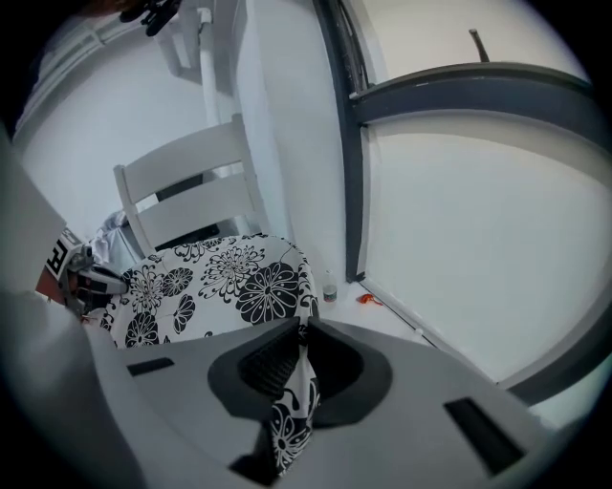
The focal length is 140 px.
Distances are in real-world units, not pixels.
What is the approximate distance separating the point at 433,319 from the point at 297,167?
763mm

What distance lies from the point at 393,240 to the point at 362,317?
337 millimetres

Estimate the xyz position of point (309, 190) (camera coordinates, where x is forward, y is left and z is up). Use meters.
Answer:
(0.502, -0.011, 0.196)

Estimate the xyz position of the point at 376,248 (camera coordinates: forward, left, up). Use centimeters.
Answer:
(65.6, -33.6, -2.0)

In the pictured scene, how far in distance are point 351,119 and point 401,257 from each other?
571 mm

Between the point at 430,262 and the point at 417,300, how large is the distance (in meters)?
0.198

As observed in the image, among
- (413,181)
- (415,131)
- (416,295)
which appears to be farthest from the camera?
(416,295)

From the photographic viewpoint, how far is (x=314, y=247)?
60.6 centimetres

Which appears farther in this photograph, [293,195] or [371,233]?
[371,233]

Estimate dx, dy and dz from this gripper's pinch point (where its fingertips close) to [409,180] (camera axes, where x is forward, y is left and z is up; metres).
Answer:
(0.278, -0.339, 0.259)

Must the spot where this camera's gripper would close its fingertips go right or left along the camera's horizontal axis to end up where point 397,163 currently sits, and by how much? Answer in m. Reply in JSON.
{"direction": "right", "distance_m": 0.308}

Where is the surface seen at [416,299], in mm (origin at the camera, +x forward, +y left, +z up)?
(506, -467, -233)

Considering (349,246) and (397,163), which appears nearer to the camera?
(397,163)

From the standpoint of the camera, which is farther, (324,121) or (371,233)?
(371,233)

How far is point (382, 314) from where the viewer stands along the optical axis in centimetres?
50.2

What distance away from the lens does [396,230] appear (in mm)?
515

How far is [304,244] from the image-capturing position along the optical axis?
0.586 meters

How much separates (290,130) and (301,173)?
0.146m

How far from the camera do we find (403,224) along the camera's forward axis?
1.559ft

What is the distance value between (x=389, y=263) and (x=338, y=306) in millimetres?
302

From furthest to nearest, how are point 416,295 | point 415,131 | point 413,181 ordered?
point 416,295 > point 413,181 > point 415,131

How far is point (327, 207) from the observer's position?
0.558m

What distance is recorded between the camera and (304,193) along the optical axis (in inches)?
19.69

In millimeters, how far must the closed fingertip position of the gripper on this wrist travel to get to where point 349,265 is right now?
616

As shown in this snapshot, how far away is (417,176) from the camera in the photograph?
0.354 meters

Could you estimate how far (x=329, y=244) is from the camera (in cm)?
63.1

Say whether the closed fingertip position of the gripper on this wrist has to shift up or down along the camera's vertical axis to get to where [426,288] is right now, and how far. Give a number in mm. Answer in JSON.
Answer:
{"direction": "down", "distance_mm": 119}
